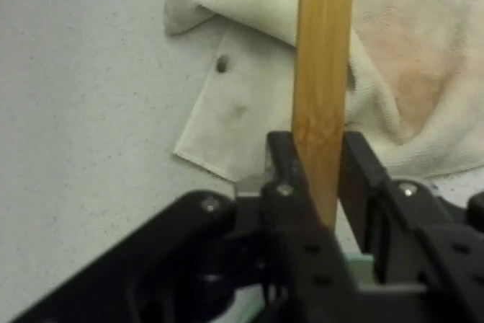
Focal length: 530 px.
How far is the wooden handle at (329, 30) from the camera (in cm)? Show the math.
Real size ≈ 1.5 cm
Opposite edges: (298, 29), (349, 32)
Apparent size = sqrt((349 - 298)^2 + (32 - 29)^2) = 51 px
Depth = focal length * real size / apparent size = 530 * 1.5 / 51 = 15.6 cm
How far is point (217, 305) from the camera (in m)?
0.122
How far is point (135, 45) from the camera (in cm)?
46.4
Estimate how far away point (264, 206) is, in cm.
12.2
